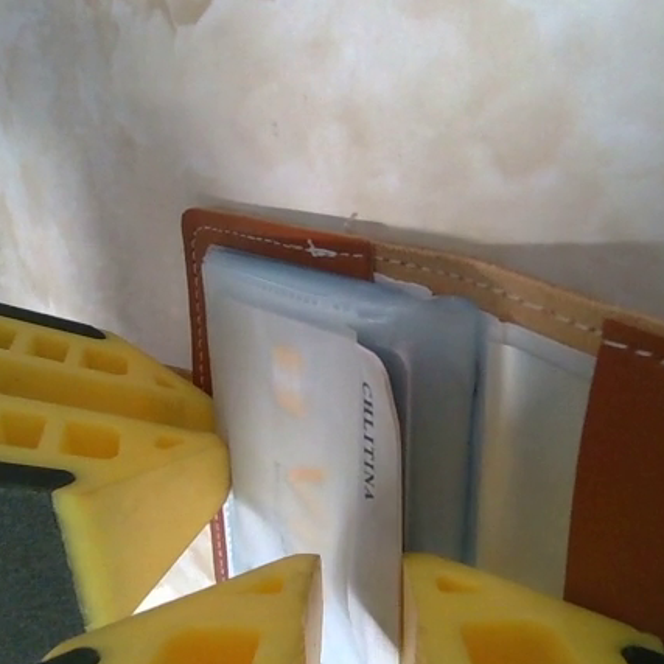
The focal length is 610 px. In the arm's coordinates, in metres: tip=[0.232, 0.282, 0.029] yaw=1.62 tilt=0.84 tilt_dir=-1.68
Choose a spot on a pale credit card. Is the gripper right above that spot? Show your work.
Pale credit card: pixel (327, 423)
Going straight down, the gripper lands at: (366, 579)
Gap right in the image ≈ -0.010 m
Gap up in the image ≈ 0.023 m
Image right, in the arm's axes = (cos(yaw), sin(yaw)) = (cos(1.62), sin(1.62)) = (-0.049, 0.999)
Image up, in the arm's axes = (-sin(yaw), cos(yaw)) = (-0.999, -0.049)
Move = gap right · image right + gap up · image up = -0.010 · (-0.049, 0.999) + 0.023 · (-0.999, -0.049) = (-0.022, -0.011) m
Target = tip + move = (0.232, 0.282) + (-0.022, -0.011) = (0.210, 0.271) m
Distance to move = √((-0.022)² + (-0.011)²) = 0.025 m
Lined up (within 0.02 m)? 0.025 ≥ 0.02, so no
